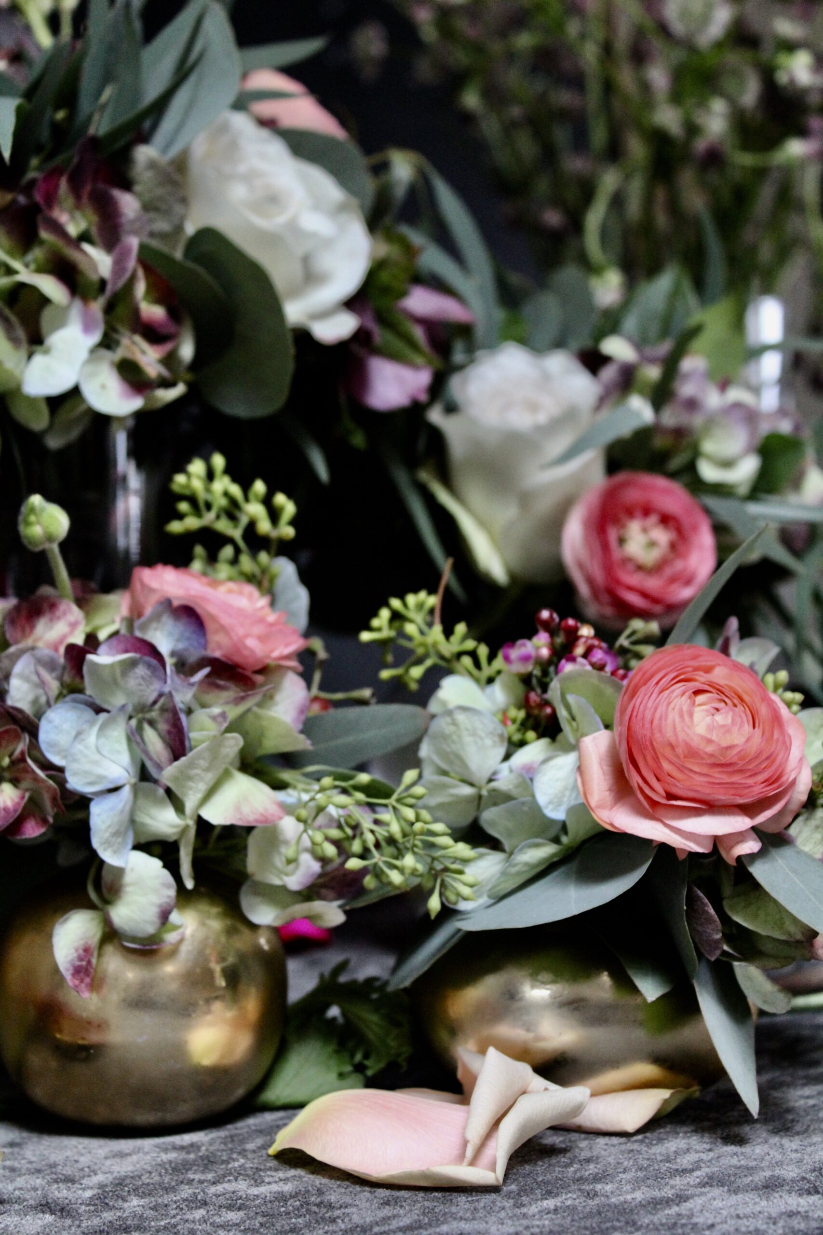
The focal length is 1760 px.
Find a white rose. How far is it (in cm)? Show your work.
Pixel: (521, 450)
Opposite edges: (516, 343), (526, 578)
Apparent size = sqrt((526 - 516)**2 + (578 - 343)**2) = 235 px
Physical size ~ 10.3 cm
Depth = focal length * physical size / apparent size = 1760 * 10.3 / 235 = 77.1 cm
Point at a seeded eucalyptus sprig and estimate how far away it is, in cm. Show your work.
Pixel: (386, 837)
Opposite edges: (303, 793), (475, 885)
Apparent size = sqrt((475 - 303)**2 + (885 - 793)**2) = 195 px
Physical size ~ 6.1 cm
Depth = focal length * physical size / apparent size = 1760 * 6.1 / 195 = 55.1 cm
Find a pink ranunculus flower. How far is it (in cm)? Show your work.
Pixel: (697, 756)
Opposite edges: (581, 748), (808, 766)
Apparent size = sqrt((808 - 581)**2 + (766 - 748)**2) = 228 px
Physical size ~ 6.9 cm
Depth = focal length * physical size / apparent size = 1760 * 6.9 / 228 = 53.3 cm
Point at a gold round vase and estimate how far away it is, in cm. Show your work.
Pixel: (563, 1013)
Opposite edges: (420, 978), (716, 1055)
Apparent size = sqrt((716 - 420)**2 + (1055 - 978)**2) = 306 px
Physical size ~ 9.7 cm
Depth = focal length * physical size / apparent size = 1760 * 9.7 / 306 = 55.8 cm
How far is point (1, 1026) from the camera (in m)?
0.57
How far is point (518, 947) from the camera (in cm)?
56.9
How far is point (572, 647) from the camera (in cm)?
59.8
